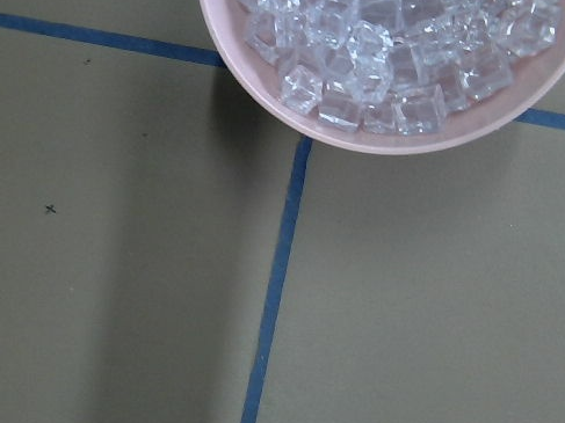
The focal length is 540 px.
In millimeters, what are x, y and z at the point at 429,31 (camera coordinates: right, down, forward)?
(82, -101, 296)

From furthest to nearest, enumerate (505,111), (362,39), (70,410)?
(70,410) > (362,39) > (505,111)

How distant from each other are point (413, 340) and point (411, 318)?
0.050 feet

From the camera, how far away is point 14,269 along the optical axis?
1.266 ft

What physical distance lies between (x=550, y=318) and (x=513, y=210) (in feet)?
0.26

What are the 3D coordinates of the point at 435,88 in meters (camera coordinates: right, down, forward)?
(0.087, -0.070, 0.303)

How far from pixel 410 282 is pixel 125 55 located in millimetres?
252

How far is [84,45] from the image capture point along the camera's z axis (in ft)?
1.21

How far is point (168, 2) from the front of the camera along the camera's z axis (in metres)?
0.36

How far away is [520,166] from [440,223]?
0.07m

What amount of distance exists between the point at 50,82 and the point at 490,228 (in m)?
0.32

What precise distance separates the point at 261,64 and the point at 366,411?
0.807 feet

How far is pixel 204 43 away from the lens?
1.200 ft

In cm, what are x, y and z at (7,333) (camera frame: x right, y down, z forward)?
(-19.8, 8.8, 39.0)

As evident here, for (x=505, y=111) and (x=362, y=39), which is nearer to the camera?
(x=505, y=111)

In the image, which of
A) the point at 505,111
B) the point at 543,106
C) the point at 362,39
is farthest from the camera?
the point at 543,106

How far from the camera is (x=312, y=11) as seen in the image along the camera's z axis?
300mm

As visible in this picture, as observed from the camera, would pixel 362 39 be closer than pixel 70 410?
Yes

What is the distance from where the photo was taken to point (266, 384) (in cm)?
38.2

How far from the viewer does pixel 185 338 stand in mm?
383

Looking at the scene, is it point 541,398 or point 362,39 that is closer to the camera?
point 362,39

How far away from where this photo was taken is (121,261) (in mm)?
381

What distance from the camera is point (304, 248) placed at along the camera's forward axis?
37.3 cm
